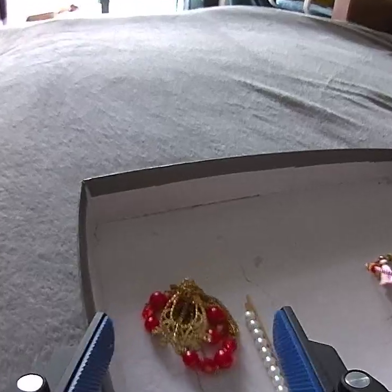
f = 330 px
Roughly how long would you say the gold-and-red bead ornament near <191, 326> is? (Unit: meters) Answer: 0.055 m.
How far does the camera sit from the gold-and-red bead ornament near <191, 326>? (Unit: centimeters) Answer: 15.8 cm.
